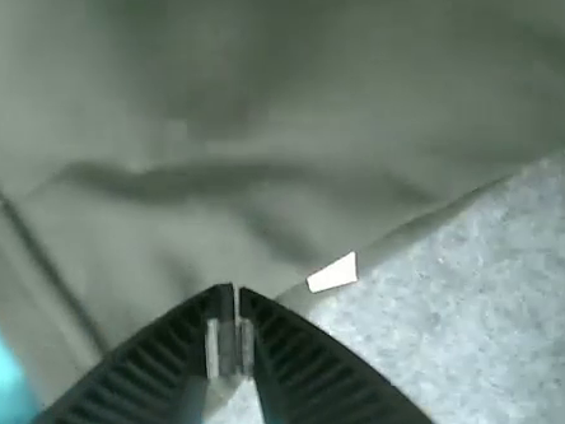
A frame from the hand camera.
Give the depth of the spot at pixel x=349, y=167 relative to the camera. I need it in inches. It's roughly 6.7 in from the lens.
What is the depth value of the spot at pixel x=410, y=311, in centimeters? Depth: 19.3 cm.
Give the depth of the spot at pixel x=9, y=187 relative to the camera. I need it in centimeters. The depth is 16.4 cm.
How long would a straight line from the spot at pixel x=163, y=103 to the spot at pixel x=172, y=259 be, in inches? Best guess: 1.8 in.
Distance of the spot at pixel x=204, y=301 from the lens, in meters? Looks like 0.126 m.
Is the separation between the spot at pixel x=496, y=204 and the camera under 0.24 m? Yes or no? Yes.
